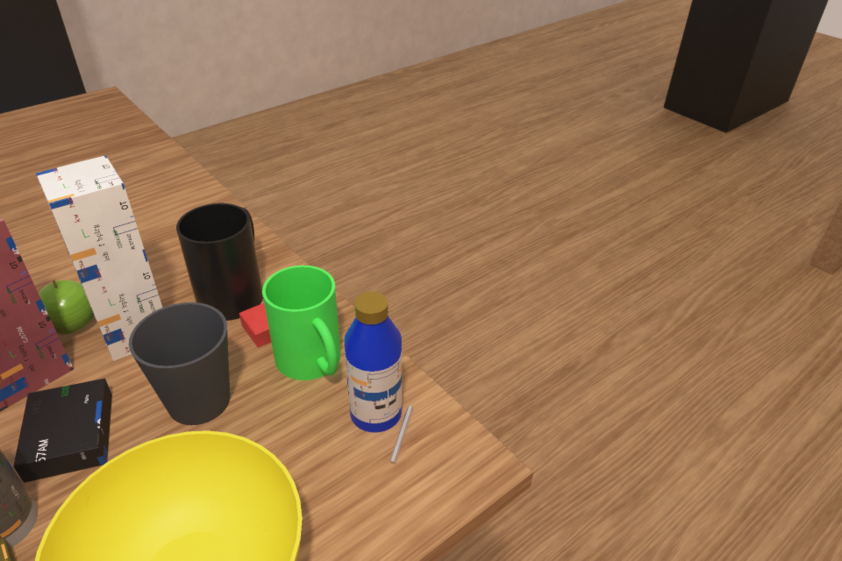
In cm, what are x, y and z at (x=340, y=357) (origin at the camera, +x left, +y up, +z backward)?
(9.1, -8.7, -73.6)

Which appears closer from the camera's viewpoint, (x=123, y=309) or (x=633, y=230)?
(x=123, y=309)

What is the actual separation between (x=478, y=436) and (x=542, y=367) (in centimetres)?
121.4

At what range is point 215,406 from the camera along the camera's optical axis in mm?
654

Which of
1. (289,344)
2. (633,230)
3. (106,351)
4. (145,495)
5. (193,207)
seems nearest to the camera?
(145,495)

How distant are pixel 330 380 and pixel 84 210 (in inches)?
11.64

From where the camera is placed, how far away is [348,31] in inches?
124.92

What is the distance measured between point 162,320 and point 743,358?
5.617ft

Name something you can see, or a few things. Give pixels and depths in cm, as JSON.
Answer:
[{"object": "cup", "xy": [180, 344], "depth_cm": 67.4}]

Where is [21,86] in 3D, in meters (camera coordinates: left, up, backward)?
(1.019, 0.496, -1.661)

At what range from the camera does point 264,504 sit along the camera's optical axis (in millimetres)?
564

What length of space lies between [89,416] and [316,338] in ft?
0.750

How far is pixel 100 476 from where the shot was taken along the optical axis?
538 millimetres

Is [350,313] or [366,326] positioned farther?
[350,313]

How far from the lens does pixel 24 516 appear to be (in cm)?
55.8

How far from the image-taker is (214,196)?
991mm

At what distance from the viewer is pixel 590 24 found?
4.113 metres

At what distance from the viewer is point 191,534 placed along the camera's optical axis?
0.565 m
